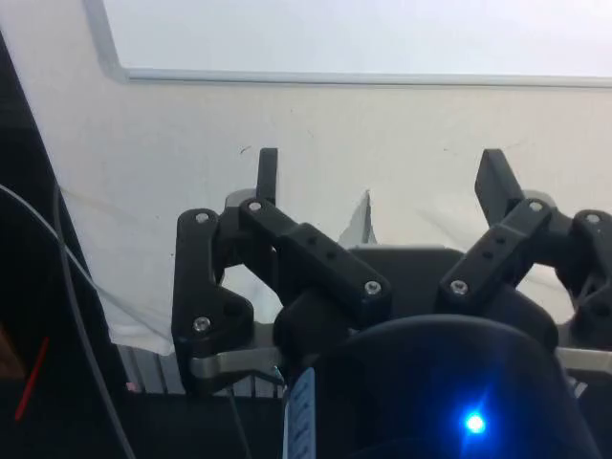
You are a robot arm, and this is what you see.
**Question:** Which is more close to camera, the point at <85, 190> or the point at <207, 302>?
**Answer:** point at <207, 302>

**Question:** What's the depth of the point at <413, 378> in this frame? (in millimeters)
**Answer:** 107

**Question:** How much distance lies between the point at <173, 426> and the point at <574, 100>, point to point? (in millimeters)
**Answer:** 834

